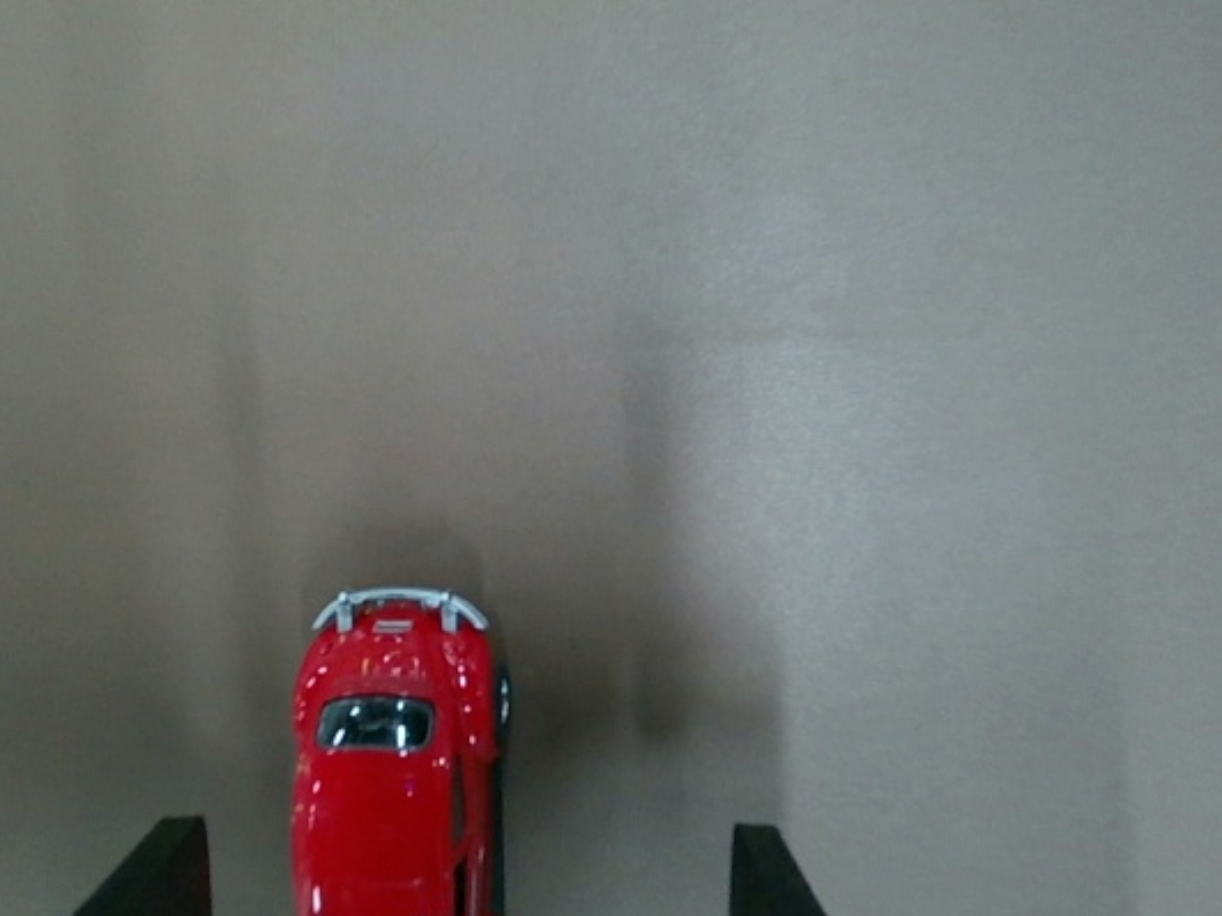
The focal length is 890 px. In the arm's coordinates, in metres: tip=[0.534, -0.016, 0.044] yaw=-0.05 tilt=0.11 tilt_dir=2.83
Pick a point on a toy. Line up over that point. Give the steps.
Toy: at (399, 829)
Going straight down, the gripper lands at: (498, 790)
Error right in the image ≈ -0.016 m
Error up in the image ≈ 0.000 m
Image right, in the arm's axes = (cos(yaw), sin(yaw)) = (cos(-0.05), sin(-0.05)) = (0.999, -0.050)
Image up, in the arm's axes = (-sin(yaw), cos(yaw)) = (0.050, 0.999)
Move = error right × image right + error up × image up = -0.016 × (0.999, -0.050) + 0.000 × (0.050, 0.999) = (-0.016, 0.001) m
Goal = tip + move = (0.534, -0.016) + (-0.016, 0.001) = (0.518, -0.015) m
Distance to move = √((-0.016)² + 0.001²) = 0.016 m
Lined up before moving (within 0.02 m)? 0.016 < 0.02, so yes
